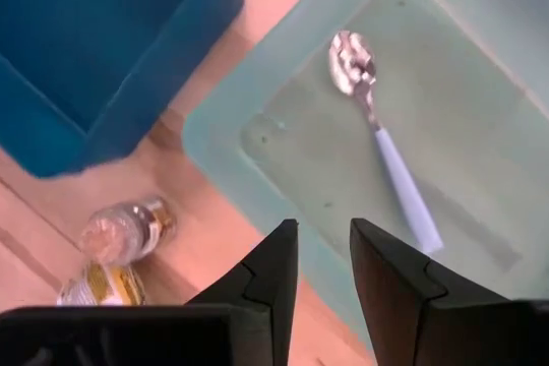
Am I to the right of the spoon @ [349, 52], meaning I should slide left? nope
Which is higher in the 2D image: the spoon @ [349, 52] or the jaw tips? the spoon @ [349, 52]
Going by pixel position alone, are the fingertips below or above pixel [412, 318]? above
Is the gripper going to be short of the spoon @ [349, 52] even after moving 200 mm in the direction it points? nope
